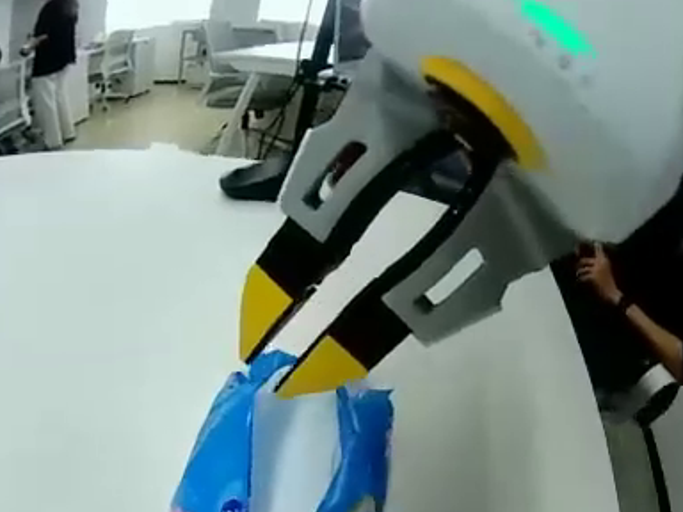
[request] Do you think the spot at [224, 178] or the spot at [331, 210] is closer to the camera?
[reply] spot at [331, 210]
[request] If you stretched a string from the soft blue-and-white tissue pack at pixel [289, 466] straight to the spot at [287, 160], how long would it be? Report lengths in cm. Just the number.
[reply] 38.5
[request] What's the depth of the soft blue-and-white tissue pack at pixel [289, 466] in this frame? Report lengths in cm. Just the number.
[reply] 13.6
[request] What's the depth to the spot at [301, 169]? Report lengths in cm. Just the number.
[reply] 11.8
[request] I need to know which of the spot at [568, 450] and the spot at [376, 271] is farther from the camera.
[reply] spot at [376, 271]
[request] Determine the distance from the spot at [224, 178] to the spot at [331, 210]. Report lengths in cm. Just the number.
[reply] 34.4
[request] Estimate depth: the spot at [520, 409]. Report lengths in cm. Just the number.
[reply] 24.8
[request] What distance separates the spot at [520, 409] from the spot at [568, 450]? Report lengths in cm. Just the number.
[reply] 5.4
